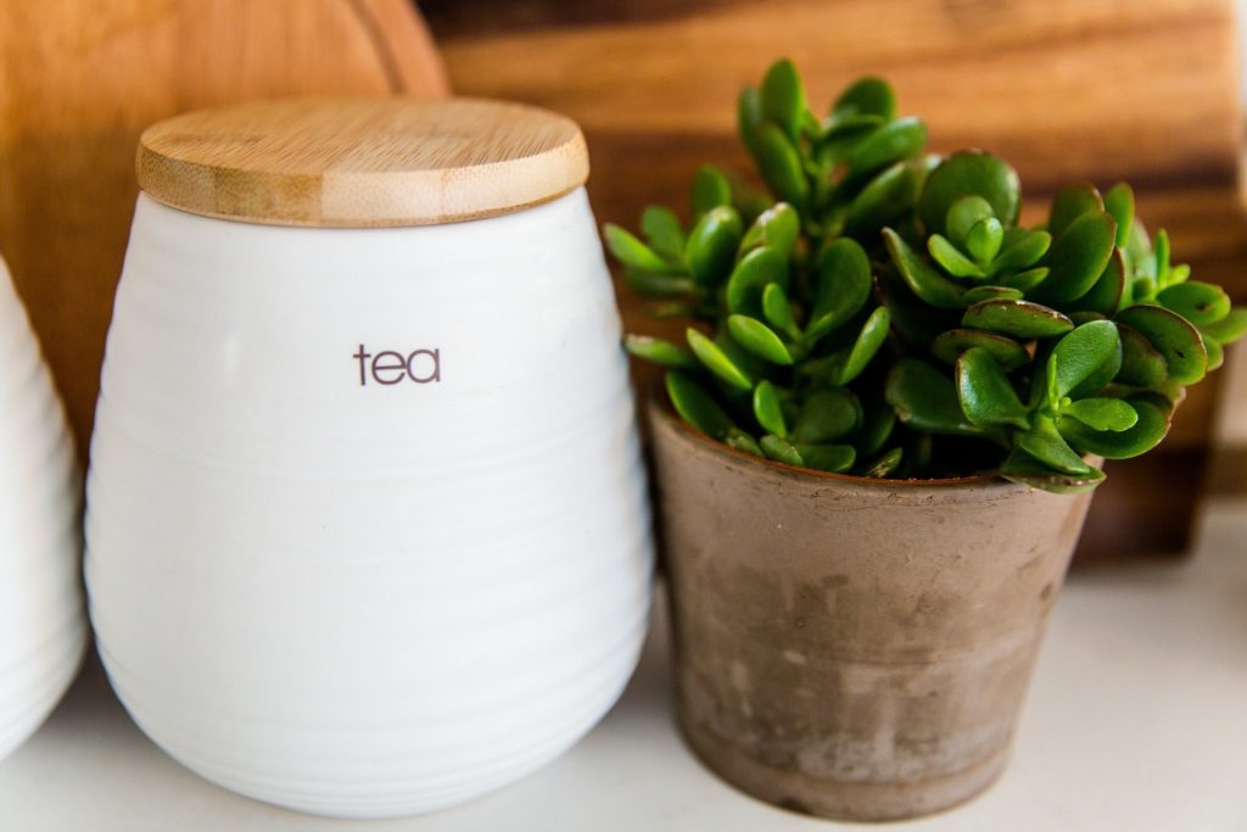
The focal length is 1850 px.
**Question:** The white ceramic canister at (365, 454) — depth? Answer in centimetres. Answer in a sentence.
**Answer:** The camera sees the white ceramic canister at (365, 454) at a depth of 40.8 centimetres.

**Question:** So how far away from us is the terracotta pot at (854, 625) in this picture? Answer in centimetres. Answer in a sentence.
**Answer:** From the lens, the terracotta pot at (854, 625) is about 43.9 centimetres away.

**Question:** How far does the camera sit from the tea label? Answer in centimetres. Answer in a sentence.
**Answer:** Measured from the camera, the tea label is 40.6 centimetres away.

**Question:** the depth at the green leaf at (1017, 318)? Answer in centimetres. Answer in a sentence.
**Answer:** The depth of the green leaf at (1017, 318) is 40.6 centimetres.

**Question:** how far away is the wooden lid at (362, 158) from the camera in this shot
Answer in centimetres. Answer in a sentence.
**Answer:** The camera sees the wooden lid at (362, 158) at a depth of 41.1 centimetres.

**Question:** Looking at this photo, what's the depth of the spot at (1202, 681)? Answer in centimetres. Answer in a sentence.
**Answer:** Seen from the camera, the spot at (1202, 681) lies at a depth of 53.2 centimetres.

